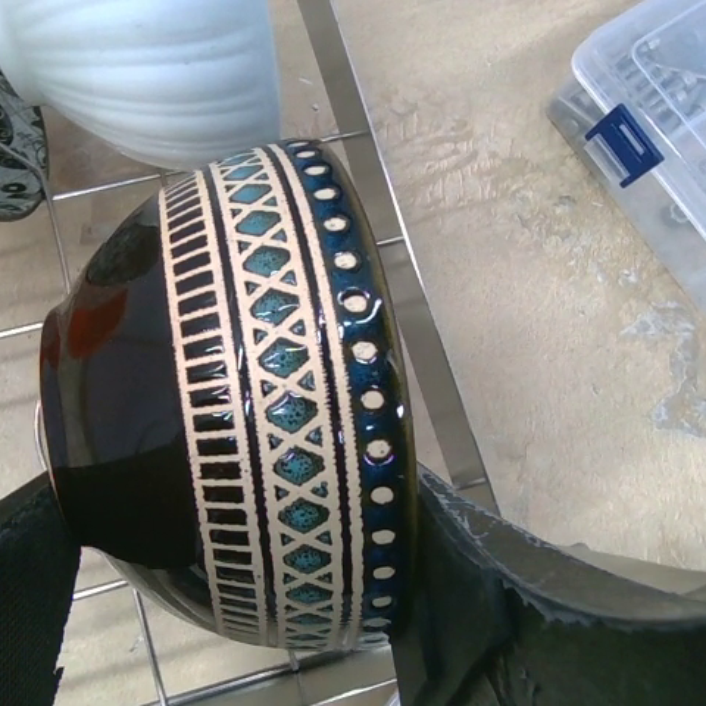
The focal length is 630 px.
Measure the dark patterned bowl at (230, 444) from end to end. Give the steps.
True size ≈ 8.5 cm
Opposite edges: (195, 174), (255, 643)
Size in the image = √((255 - 195)² + (643 - 174)²) = 473 px
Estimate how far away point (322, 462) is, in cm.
9.4
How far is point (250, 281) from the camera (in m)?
0.098
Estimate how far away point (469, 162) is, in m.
0.268
